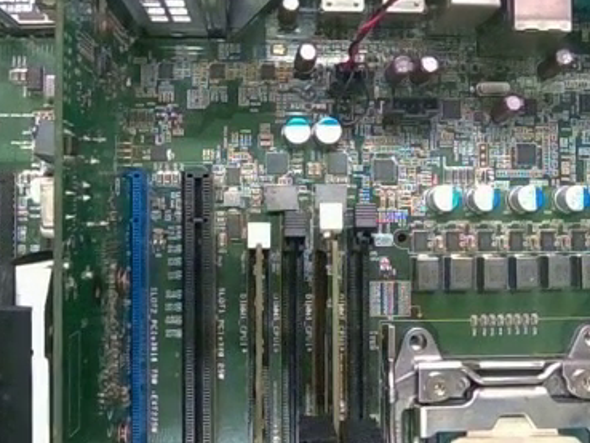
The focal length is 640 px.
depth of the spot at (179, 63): 0.197 m
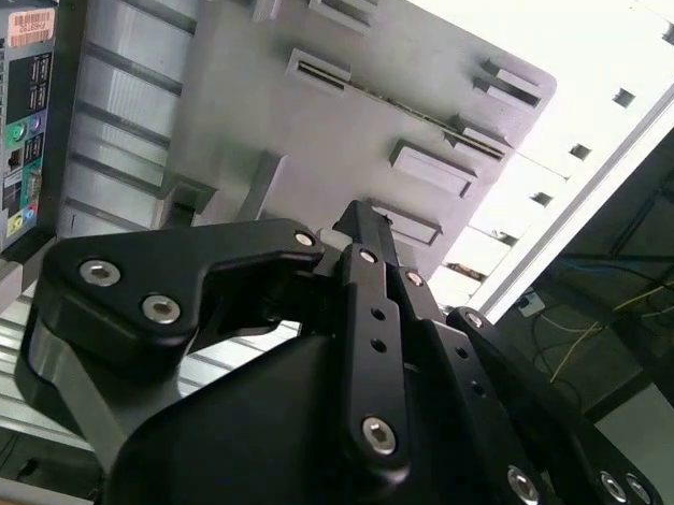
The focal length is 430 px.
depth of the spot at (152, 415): 0.068 m
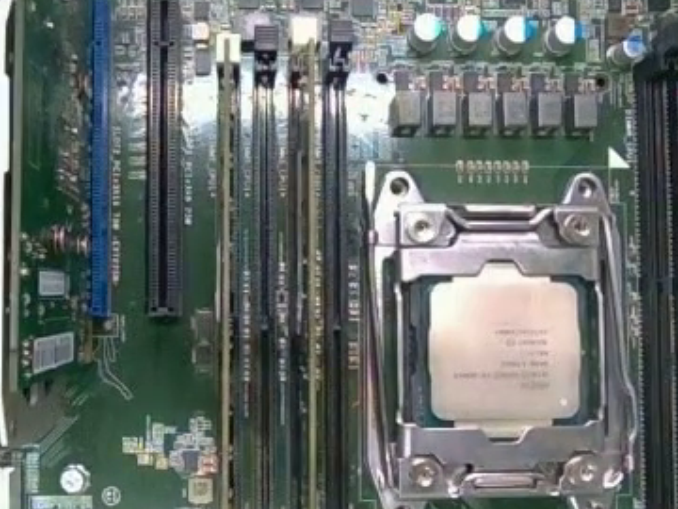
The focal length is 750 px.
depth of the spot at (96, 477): 0.204 m
